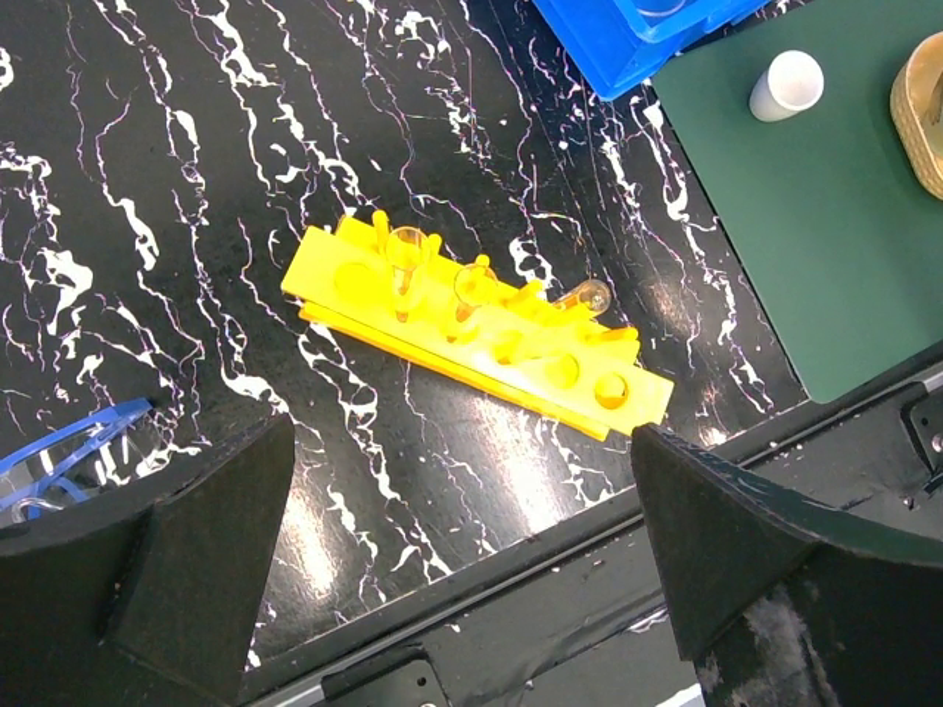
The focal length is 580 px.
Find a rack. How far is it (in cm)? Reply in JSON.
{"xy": [486, 333], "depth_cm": 32.5}
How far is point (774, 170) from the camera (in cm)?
45.9
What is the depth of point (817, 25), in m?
0.48
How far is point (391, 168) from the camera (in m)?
0.42
